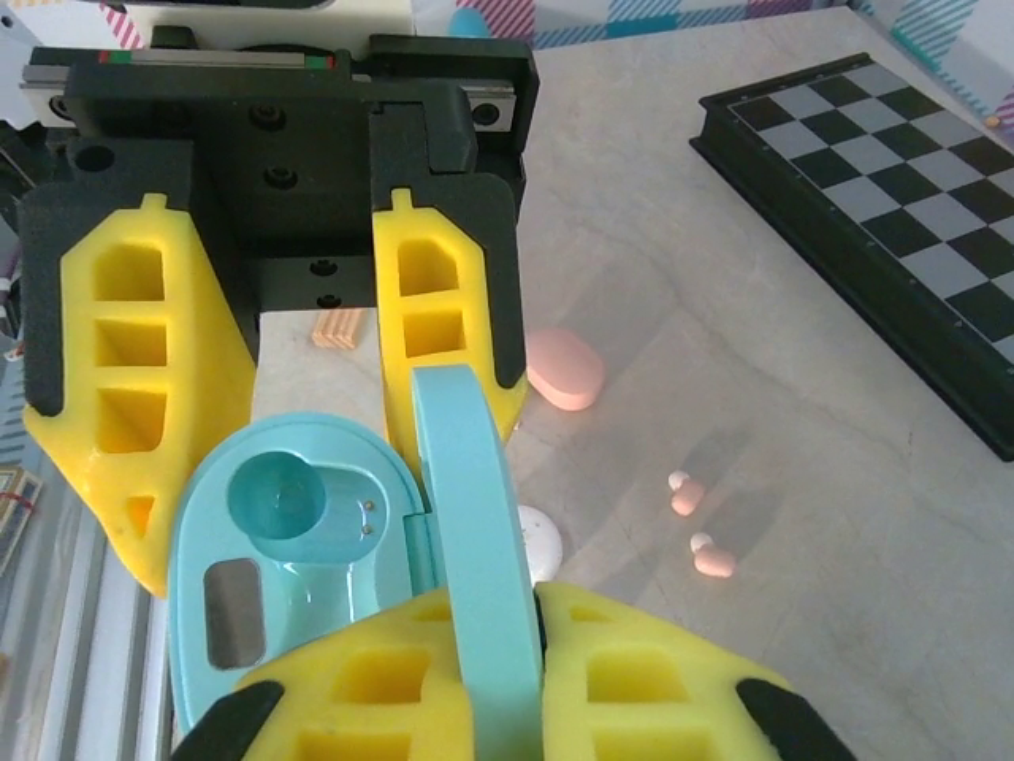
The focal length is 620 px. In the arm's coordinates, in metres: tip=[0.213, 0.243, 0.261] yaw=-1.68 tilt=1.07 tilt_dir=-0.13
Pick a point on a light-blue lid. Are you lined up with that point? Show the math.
Light-blue lid: pixel (471, 522)
Going straight down, the gripper lands at: (509, 617)
Offset right in the picture ≈ -0.005 m
Offset up in the picture ≈ 0.000 m
Picture right, in the arm's axes = (cos(yaw), sin(yaw)) = (cos(-1.68), sin(-1.68)) = (-0.109, -0.994)
Picture up, in the arm's axes = (-sin(yaw), cos(yaw)) = (0.994, -0.109)
Move = offset right × picture right + offset up × picture up = -0.005 × (-0.109, -0.994) + 0.000 × (0.994, -0.109) = (0.001, 0.005) m
Target = tip + move = (0.213, 0.243) + (0.001, 0.005) = (0.214, 0.248) m
Distance to move = √(0.001² + 0.005²) = 0.005 m
Lined up (within 0.02 m)? 0.005 < 0.02, so yes
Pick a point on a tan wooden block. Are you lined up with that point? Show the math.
Tan wooden block: pixel (335, 330)
Going straight down, the gripper lands at: (509, 617)
Offset right in the picture ≈ -0.113 m
Offset up in the picture ≈ 0.257 m
Picture right, in the arm's axes = (cos(yaw), sin(yaw)) = (cos(-1.68), sin(-1.68)) = (-0.109, -0.994)
Picture up, in the arm's axes = (-sin(yaw), cos(yaw)) = (0.994, -0.109)
Move = offset right × picture right + offset up × picture up = -0.113 × (-0.109, -0.994) + 0.257 × (0.994, -0.109) = (0.268, 0.084) m
Target = tip + move = (0.213, 0.243) + (0.268, 0.084) = (0.481, 0.327) m
Distance to move = √(0.268² + 0.084²) = 0.281 m
Lined up (within 0.02 m)? 0.281 ≥ 0.02, so no
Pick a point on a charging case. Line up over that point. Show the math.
Charging case: pixel (303, 555)
Going straight down, the gripper lands at: (509, 617)
Offset right in the picture ≈ -0.031 m
Offset up in the picture ≈ 0.009 m
Picture right, in the arm's axes = (cos(yaw), sin(yaw)) = (cos(-1.68), sin(-1.68)) = (-0.109, -0.994)
Picture up, in the arm's axes = (-sin(yaw), cos(yaw)) = (0.994, -0.109)
Move = offset right × picture right + offset up × picture up = -0.031 × (-0.109, -0.994) + 0.009 × (0.994, -0.109) = (0.012, 0.030) m
Target = tip + move = (0.213, 0.243) + (0.012, 0.030) = (0.225, 0.273) m
Distance to move = √(0.012² + 0.030²) = 0.032 m
Already lined up (within 0.02 m)? 0.032 ≥ 0.02, so no
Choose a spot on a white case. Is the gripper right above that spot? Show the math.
White case: pixel (542, 541)
Going straight down, the gripper lands at: (509, 617)
Offset right in the picture ≈ 0.025 m
Offset up in the picture ≈ 0.100 m
Picture right, in the arm's axes = (cos(yaw), sin(yaw)) = (cos(-1.68), sin(-1.68)) = (-0.109, -0.994)
Picture up, in the arm's axes = (-sin(yaw), cos(yaw)) = (0.994, -0.109)
Move = offset right × picture right + offset up × picture up = 0.025 × (-0.109, -0.994) + 0.100 × (0.994, -0.109) = (0.097, -0.036) m
Target = tip + move = (0.213, 0.243) + (0.097, -0.036) = (0.310, 0.207) m
Distance to move = √(0.097² + (-0.036)²) = 0.103 m
Lined up (within 0.02 m)? 0.103 ≥ 0.02, so no
